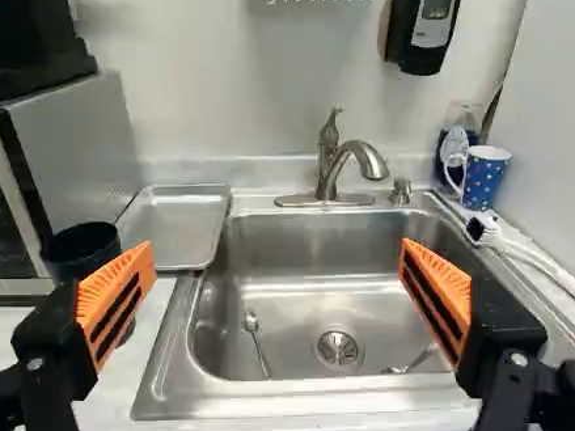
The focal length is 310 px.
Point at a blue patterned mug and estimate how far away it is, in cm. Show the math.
Pixel: (485, 164)
Opposite edges: (461, 200), (483, 146)
Size in pixels = √((483 − 461)² + (200 − 146)²) = 58 px
True size ≈ 14.0 cm
Depth = focal length × true size ÷ size in pixels = 310 × 14.0 ÷ 58 = 74.8 cm
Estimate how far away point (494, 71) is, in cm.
78.4
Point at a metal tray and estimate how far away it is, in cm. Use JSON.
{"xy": [178, 218], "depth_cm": 74.8}
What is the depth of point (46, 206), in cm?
45.9
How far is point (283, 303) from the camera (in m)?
0.77
